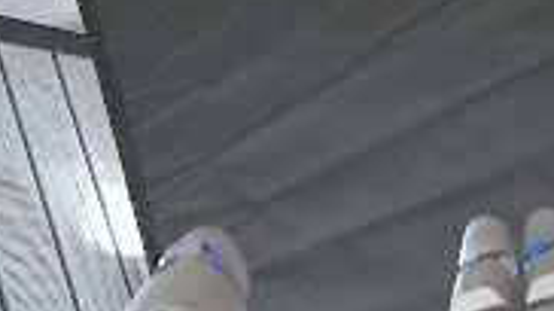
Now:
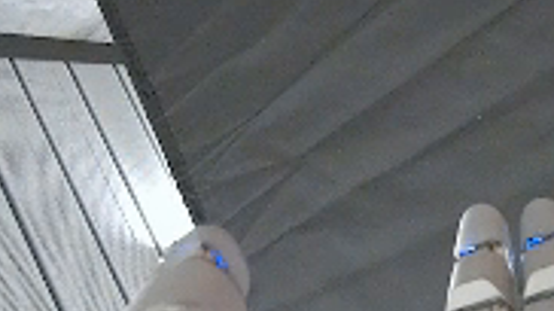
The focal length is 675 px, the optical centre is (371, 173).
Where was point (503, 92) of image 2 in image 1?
[480, 172]
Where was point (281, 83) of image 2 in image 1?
[254, 122]
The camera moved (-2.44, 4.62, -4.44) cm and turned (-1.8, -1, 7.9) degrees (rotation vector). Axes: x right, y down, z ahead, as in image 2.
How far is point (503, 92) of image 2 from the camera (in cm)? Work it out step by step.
Match in image 1: (480, 172)
Lens distortion: small, but non-square pixels can throw off triangulation
Depth ≈ 81.4 cm
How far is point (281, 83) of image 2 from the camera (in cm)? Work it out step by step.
Match in image 1: (254, 122)
Lens distortion: small, but non-square pixels can throw off triangulation
Depth ≈ 96.0 cm
